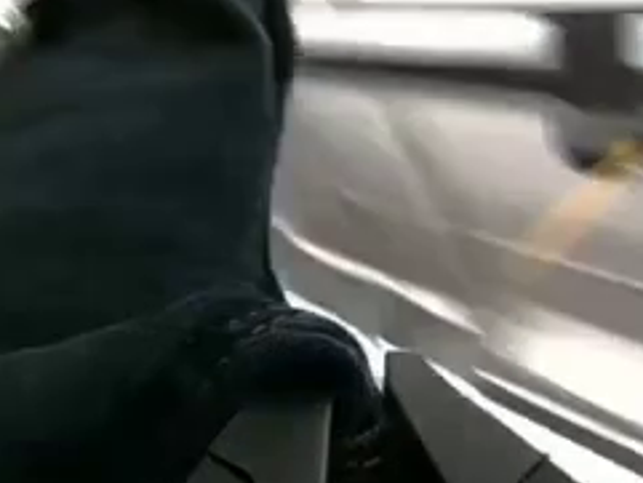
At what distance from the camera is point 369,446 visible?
0.094 meters

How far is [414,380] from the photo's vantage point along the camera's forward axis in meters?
0.095

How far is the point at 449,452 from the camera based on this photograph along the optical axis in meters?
0.078

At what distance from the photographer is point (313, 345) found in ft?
0.322

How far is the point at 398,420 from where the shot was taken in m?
0.088
